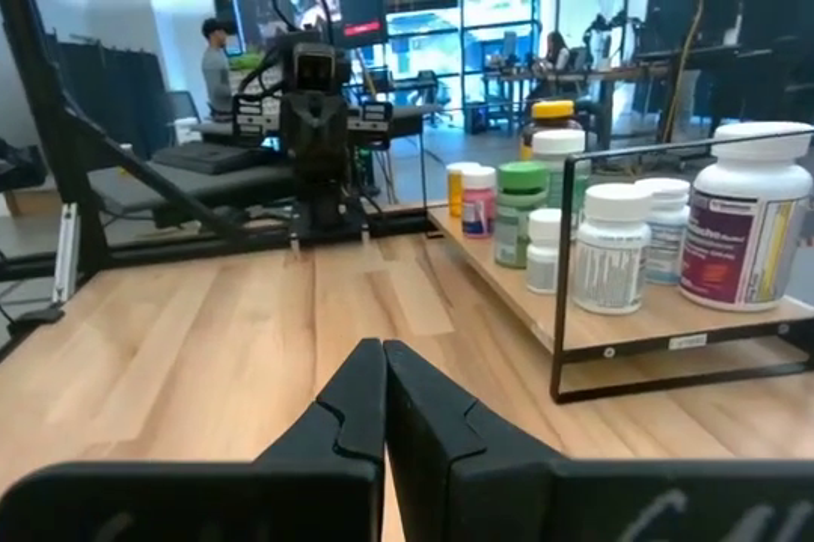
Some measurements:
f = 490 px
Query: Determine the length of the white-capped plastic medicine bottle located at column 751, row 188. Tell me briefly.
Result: Roughly 13.2 cm at its longest.
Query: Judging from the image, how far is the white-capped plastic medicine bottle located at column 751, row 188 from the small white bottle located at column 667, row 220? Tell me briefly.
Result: Straight line: 7.2 cm.
